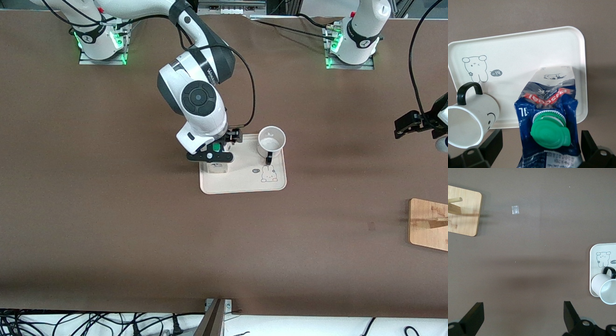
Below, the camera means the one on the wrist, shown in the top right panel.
**Sideways adjustment for the milk at (547, 116)? (in centimetres)**
0.6 cm right

**How much higher or lower than the tool line is the milk at (547, 116), as seen by the wrist camera?
1. 3.8 cm down
2. 3.8 cm up**
2.

